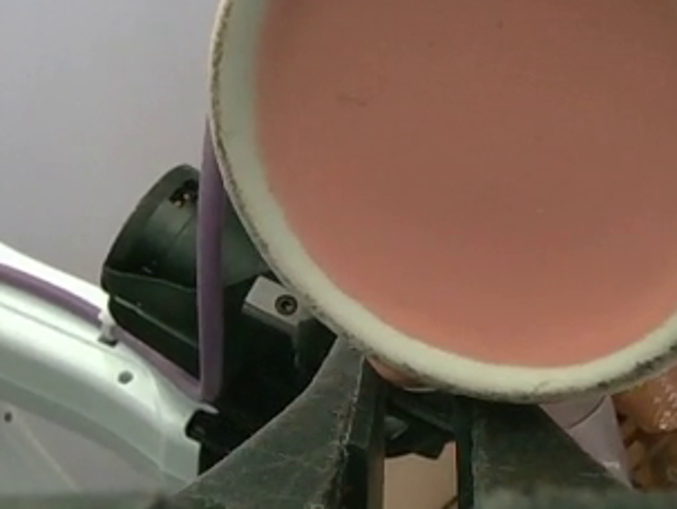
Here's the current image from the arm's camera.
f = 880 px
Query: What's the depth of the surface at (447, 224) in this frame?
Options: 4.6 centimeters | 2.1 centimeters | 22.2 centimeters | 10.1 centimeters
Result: 10.1 centimeters
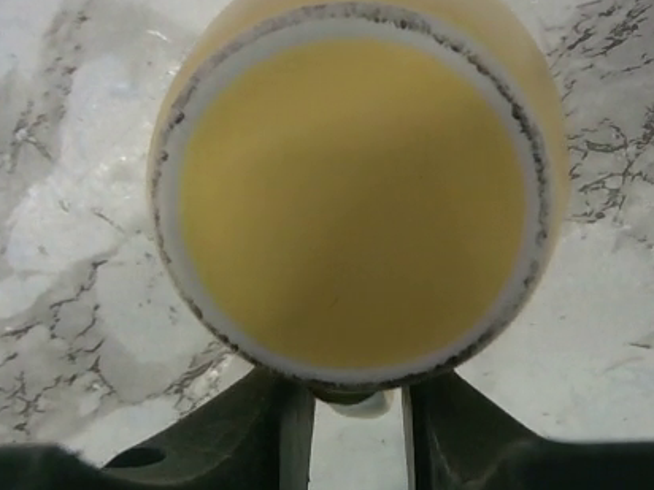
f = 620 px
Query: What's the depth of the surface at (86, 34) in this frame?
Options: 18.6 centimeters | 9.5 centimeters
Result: 18.6 centimeters
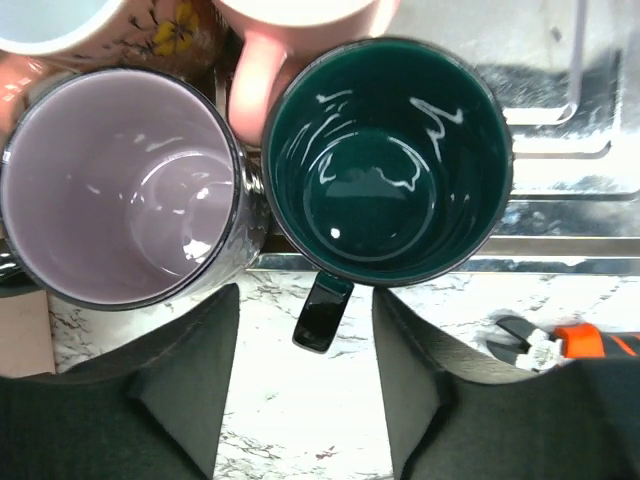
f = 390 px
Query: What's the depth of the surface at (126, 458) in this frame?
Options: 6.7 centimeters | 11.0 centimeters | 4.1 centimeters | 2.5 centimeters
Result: 6.7 centimeters
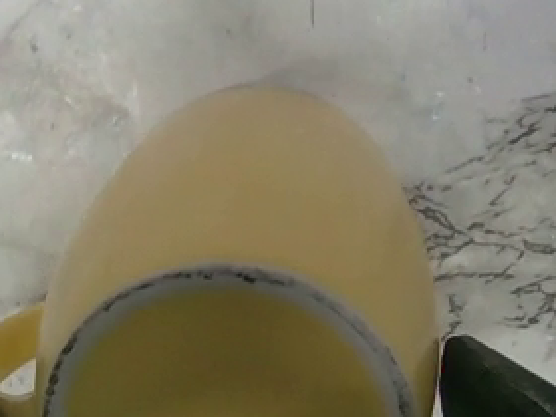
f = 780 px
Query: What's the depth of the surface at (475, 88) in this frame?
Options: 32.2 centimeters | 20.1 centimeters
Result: 20.1 centimeters
